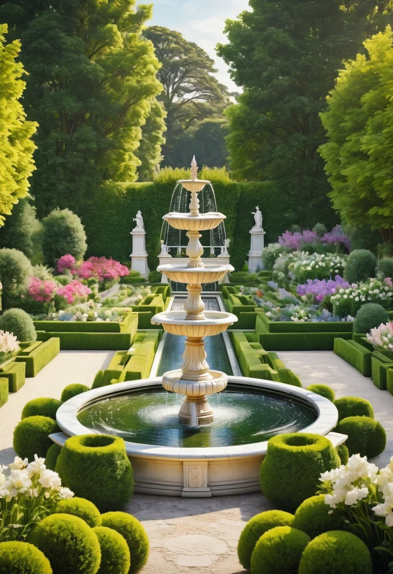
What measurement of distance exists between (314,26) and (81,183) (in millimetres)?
13263

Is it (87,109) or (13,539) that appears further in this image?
(87,109)

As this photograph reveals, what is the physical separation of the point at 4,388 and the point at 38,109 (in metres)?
21.4

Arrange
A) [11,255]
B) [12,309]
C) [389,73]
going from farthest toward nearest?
[389,73] → [11,255] → [12,309]

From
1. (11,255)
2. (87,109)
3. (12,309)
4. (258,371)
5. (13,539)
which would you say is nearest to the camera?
(13,539)

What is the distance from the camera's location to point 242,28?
107 ft

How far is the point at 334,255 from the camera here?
2369cm

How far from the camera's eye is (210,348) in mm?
16328

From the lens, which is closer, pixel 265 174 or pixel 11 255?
pixel 11 255

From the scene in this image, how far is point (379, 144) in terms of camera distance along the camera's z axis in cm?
2102

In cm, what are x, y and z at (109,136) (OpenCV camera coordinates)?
(-421, -729, 3316)

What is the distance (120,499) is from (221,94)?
45.8 meters

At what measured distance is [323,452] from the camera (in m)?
7.19

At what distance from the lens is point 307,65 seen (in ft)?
101

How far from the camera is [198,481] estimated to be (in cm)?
772

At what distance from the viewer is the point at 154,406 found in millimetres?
10367

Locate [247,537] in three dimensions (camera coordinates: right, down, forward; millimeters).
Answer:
(424, 2095, 5734)

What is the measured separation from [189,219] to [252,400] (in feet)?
10.4

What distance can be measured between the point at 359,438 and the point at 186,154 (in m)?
42.5

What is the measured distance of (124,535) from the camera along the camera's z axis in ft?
18.8

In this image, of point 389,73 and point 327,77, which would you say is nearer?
point 389,73

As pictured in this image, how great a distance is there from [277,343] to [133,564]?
34.9 feet

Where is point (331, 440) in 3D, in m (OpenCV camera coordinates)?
(1.62, 1.84, 8.20)
